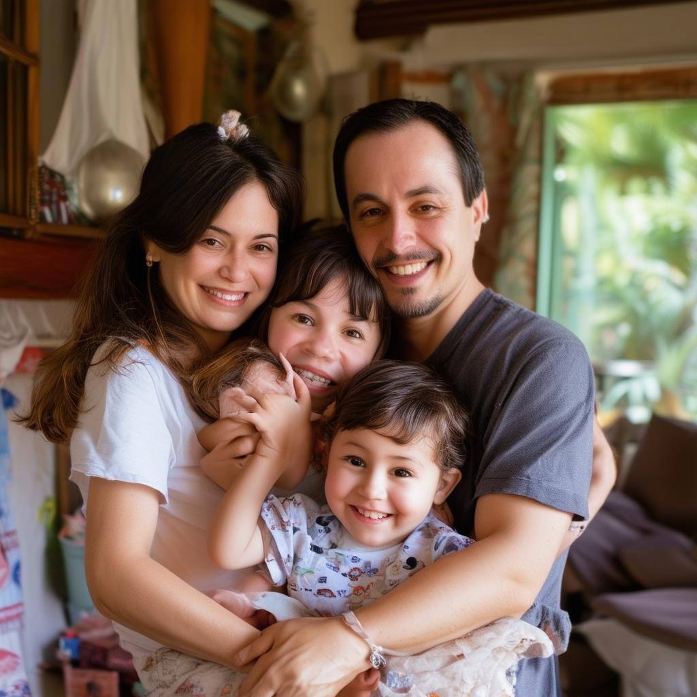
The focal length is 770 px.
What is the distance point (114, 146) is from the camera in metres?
2.55

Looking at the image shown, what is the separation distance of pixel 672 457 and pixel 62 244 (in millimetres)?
2768

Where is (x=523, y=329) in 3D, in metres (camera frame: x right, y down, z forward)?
(0.32, -0.04, 1.43)

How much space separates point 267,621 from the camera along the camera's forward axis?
1249 millimetres

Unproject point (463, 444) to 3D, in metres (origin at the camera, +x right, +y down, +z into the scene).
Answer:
(0.21, 0.17, 1.39)

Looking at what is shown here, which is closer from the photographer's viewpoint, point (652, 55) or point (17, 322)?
point (17, 322)

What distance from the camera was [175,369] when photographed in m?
1.42

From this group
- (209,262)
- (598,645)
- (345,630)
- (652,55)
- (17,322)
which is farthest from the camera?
(652,55)

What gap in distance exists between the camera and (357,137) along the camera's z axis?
5.38 feet

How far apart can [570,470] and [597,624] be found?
6.66 ft

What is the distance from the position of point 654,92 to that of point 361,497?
3.80m

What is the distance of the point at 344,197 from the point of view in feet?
5.75

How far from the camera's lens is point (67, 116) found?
101 inches

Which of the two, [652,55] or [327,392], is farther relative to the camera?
[652,55]

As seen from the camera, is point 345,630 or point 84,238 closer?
point 345,630

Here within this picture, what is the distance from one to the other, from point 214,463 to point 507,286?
10.8 feet

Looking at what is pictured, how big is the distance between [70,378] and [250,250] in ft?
1.37

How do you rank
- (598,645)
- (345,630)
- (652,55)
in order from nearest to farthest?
(345,630), (598,645), (652,55)

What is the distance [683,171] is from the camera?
443cm

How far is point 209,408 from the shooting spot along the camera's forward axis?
4.64 feet

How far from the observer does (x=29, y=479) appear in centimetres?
280

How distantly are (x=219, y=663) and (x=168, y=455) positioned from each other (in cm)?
34

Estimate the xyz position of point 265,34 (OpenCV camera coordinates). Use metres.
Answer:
(-0.48, -1.82, 4.47)
